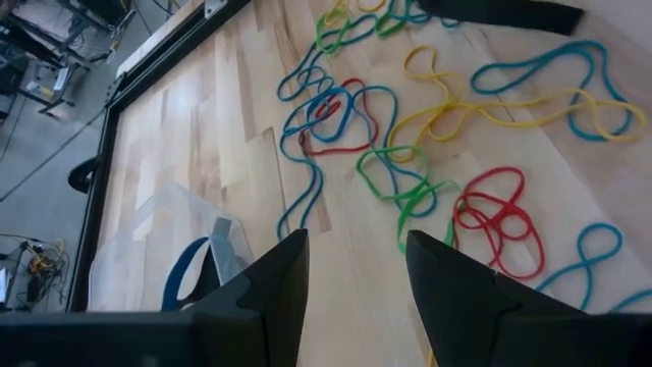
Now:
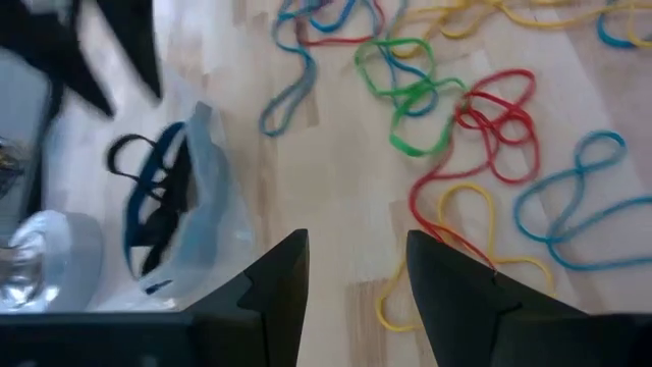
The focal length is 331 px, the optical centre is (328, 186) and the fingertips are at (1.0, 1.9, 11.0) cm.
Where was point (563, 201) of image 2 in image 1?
[575, 295]
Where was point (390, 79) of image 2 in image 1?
[391, 183]
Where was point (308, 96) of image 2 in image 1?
[317, 201]
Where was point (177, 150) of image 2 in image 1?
[202, 265]
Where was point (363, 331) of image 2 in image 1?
out of view
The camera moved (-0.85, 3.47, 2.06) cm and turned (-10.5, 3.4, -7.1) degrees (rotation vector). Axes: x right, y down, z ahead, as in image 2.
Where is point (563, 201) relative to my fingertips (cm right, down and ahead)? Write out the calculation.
Match in image 1: (575, 295)
Lens distortion: small
Without the rotation = (575, 295) rotated by (10.5, -3.4, 7.1) degrees = (525, 254)
Disparity in y = 254 - 201 = 53 px
Pixels from centre = 254 - 186 = 68 px
Depth = (focal length · move down - pixels from centre · move ahead) / disparity = (331 · 3.47 - 68 · 2.06) / 53 = (1148.57 - 140.08) / 53 = 1008.49 / 53 = 19.0 cm
Right of the camera = (x - centre x) · depth / focal length = (563 - 328) · 19.0 / 331 = 13.5 cm
Down from the camera = (y - centre y) · depth / focal length = (201 - 186) · 19.0 / 331 = 0.9 cm
From the fingertips = (right, down, depth) - fingertips = (13.5, 0.9, 19.0) - (1.0, 1.9, 11.0) = (12.5, -1.0, 8.0) cm
Between the fingers? no
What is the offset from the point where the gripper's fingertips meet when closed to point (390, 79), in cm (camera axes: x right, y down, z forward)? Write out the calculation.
Match in image 1: (391, 183)
Lens distortion: small
Without the rotation = (391, 183) rotated by (10.5, -3.4, 7.1) degrees = (375, 129)
Disparity in y = 129 - 79 = 50 px
Pixels from centre = 129 - 186 = -57 px
Depth = (focal length · move down - pixels from centre · move ahead) / disparity = (331 · 3.47 - (-57) · 2.06) / 50 = (1148.57 - (-117.42)) / 50 = 1265.99 / 50 = 25.3 cm
Right of the camera = (x - centre x) · depth / focal length = (390 - 328) · 25.3 / 331 = 4.7 cm
Down from the camera = (y - centre y) · depth / focal length = (79 - 186) · 25.3 / 331 = -8.2 cm
From the fingertips = (right, down, depth) - fingertips = (4.7, -8.2, 25.3) - (1.0, 1.9, 11.0) = (3.7, -10.1, 14.3) cm
Between the fingers? no
